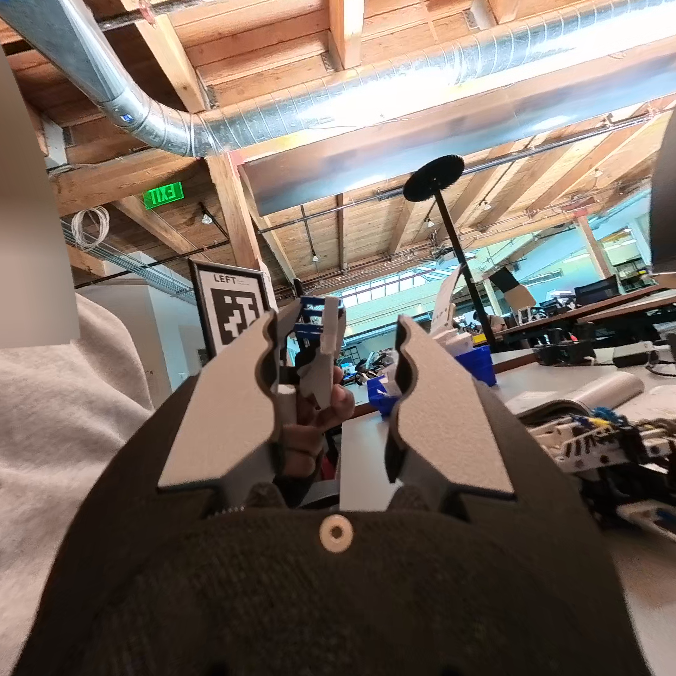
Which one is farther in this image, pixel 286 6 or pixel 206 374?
pixel 286 6

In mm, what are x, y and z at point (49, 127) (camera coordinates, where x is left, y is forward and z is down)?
(2243, 2205, -1638)

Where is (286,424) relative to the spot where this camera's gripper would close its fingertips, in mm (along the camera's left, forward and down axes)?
(43, 82, 86)

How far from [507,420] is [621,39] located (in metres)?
3.803

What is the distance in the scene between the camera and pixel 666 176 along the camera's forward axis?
40.7cm

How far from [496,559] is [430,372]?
0.173 feet

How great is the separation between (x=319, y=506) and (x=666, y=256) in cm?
61.1

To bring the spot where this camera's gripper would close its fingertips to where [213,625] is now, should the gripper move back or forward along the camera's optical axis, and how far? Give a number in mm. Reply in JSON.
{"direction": "back", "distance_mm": 113}

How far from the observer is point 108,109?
5.038 ft

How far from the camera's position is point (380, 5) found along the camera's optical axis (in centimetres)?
218.5

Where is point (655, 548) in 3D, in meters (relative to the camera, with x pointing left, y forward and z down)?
(-0.179, 0.161, 0.119)

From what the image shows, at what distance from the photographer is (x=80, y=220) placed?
262.6 centimetres

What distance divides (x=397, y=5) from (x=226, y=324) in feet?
9.989

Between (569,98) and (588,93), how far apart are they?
0.187 m

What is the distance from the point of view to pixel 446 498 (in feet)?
0.210

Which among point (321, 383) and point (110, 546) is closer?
point (110, 546)

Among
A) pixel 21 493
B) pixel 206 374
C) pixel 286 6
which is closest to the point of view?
pixel 206 374

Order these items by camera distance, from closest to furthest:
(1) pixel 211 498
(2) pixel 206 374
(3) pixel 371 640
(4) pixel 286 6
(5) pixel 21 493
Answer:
(3) pixel 371 640
(1) pixel 211 498
(2) pixel 206 374
(5) pixel 21 493
(4) pixel 286 6

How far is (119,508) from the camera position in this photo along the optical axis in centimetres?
5.7

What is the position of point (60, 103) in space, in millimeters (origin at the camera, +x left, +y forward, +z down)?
(2098, 2146, -1773)

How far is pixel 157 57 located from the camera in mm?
1751

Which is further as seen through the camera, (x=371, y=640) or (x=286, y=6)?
(x=286, y=6)

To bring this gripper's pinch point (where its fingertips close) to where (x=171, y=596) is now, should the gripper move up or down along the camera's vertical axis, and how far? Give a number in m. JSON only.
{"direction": "down", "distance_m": 0.053}

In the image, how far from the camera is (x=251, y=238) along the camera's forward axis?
2301 mm

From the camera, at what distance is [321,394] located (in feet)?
0.712

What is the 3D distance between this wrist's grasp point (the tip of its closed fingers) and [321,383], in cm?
8.4

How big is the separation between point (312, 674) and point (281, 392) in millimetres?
215
